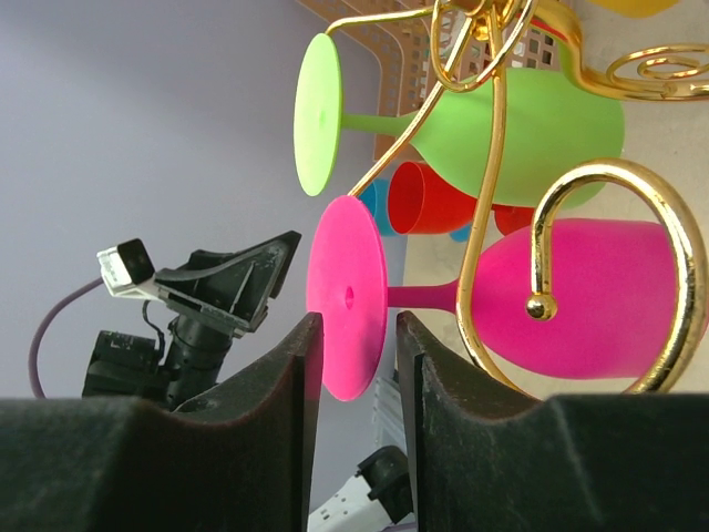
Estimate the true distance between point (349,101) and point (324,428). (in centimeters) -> approximately 63.2 cm
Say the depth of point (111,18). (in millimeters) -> approximately 635 mm
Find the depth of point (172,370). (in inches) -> approximately 16.9 in
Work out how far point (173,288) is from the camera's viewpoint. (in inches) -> approximately 15.5 in
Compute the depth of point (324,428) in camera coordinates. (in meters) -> approximately 0.871 m
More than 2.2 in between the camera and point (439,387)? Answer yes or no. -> yes
